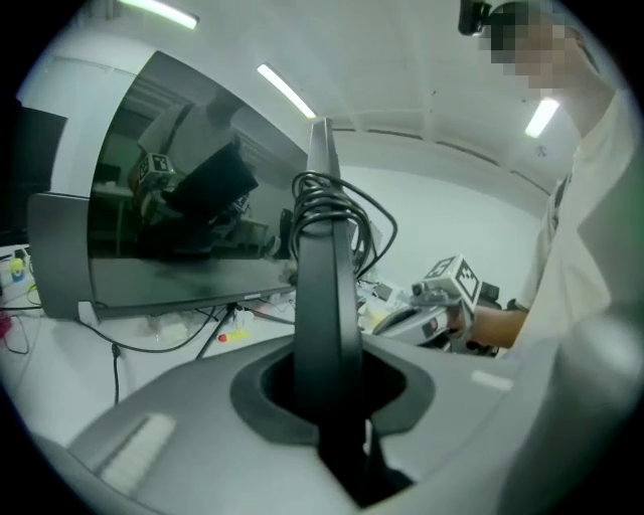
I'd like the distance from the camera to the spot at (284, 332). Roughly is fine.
Around 0.4 m.
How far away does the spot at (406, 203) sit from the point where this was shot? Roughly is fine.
Approximately 2.3 m.
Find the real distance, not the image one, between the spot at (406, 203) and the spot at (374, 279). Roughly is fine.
Just about 1.7 m.
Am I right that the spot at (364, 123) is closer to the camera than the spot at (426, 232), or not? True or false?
false
